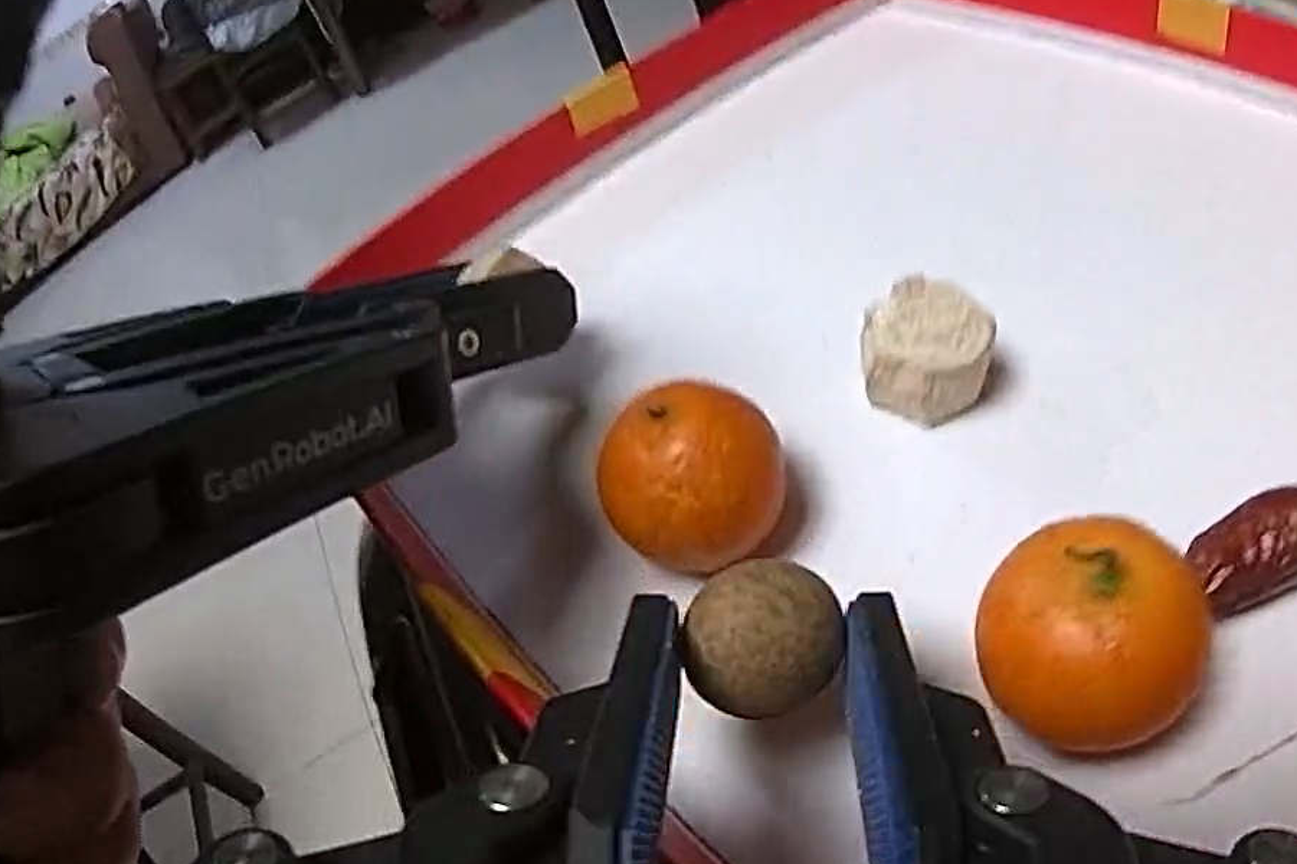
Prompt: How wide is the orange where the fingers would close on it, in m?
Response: 0.033 meters

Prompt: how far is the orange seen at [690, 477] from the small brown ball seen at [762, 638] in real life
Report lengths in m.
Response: 0.037 meters

